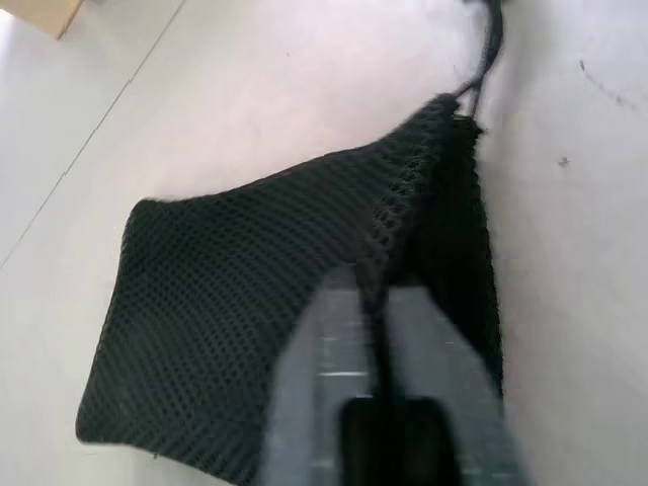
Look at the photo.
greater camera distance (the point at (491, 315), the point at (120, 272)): the point at (120, 272)
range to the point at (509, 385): 9 cm
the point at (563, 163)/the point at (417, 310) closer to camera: the point at (417, 310)
